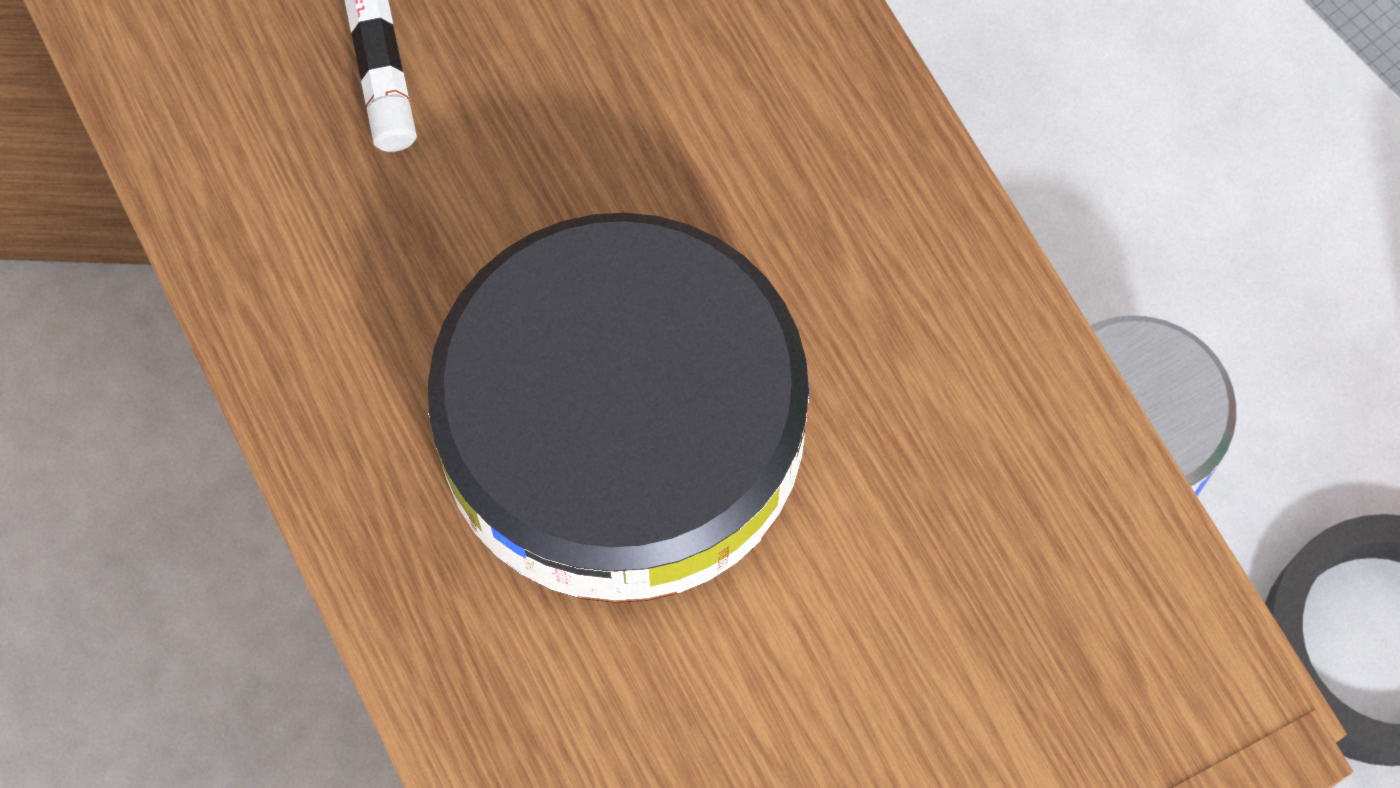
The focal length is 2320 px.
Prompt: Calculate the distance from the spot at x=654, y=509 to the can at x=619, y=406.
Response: Just about 1.0in.

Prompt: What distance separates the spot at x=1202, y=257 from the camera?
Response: Depth: 40.2in.

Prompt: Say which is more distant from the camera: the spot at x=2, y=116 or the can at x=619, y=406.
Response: The spot at x=2, y=116 is the farther one.

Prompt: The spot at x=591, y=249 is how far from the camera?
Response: I'd estimate 20.6in.

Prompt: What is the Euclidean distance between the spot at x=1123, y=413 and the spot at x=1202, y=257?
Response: Roughly 19.5in in a straight line.

